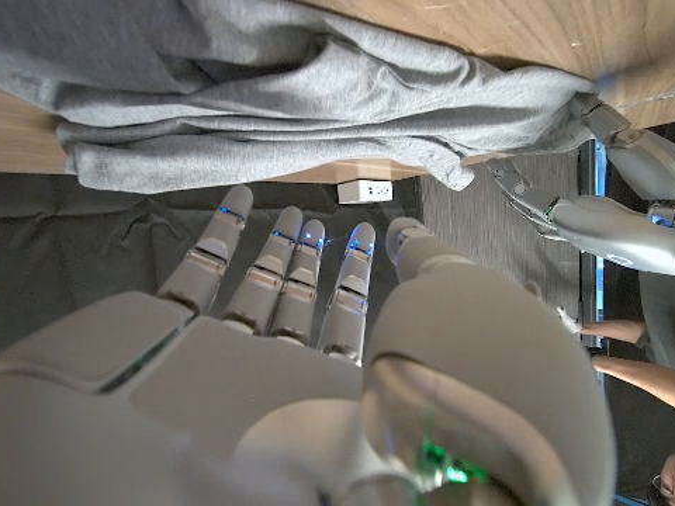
Q: What's the distance from my viewpoint to point (567, 55)? Reply in plain English.
A: Looks like 24.1 cm.
Q: Tell me how far into the scene point (34, 125) sits, measured from the camera. Reply in plain English.
A: 23.0 cm.
Q: How much is the distance from point (166, 52) to point (341, 38)? Reply in plain English.
A: Roughly 9.3 cm.
Q: how far away is point (369, 72) from the camera in this shot
Reply in plain English.
A: I'd say 18.2 cm.
Q: does point (501, 128) exceed 17 cm in distance from the camera
A: Yes
Q: Could you estimate how far point (166, 52) is from the camera? Reply in plain English.
A: I'd estimate 15.8 cm.
